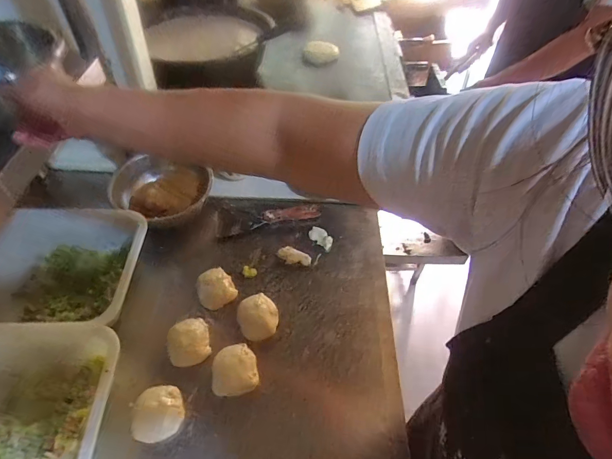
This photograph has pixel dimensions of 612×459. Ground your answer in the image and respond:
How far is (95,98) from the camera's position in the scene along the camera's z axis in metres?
0.418

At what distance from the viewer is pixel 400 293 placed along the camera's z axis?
169.2cm

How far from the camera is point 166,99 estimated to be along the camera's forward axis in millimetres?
401

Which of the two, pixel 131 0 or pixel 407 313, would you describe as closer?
pixel 131 0

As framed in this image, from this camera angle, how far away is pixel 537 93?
21.9 cm

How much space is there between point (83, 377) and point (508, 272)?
58.4cm

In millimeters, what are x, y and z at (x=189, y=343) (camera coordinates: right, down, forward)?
(-194, 190, 618)

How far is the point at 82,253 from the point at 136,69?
0.416 m

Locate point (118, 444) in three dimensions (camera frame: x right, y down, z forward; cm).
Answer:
(-29.4, 33.7, 58.3)

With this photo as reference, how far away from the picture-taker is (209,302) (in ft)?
2.306

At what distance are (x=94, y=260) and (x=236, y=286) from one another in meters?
0.305

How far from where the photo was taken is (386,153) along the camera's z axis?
0.284m

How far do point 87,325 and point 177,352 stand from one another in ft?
0.463

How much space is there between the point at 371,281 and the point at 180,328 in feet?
1.130

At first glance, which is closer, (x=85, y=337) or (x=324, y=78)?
(x=85, y=337)

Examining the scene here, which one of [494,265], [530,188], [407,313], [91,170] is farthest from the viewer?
[407,313]

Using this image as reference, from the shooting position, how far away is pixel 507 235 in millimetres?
292

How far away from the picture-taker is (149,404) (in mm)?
537

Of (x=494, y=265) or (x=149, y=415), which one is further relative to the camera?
(x=149, y=415)

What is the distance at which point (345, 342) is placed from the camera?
2.116 ft

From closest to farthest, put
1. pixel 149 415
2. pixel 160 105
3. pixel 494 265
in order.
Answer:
1. pixel 494 265
2. pixel 160 105
3. pixel 149 415

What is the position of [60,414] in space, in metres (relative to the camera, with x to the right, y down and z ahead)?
(-0.346, 0.261, 0.525)

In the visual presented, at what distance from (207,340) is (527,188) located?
0.538 m
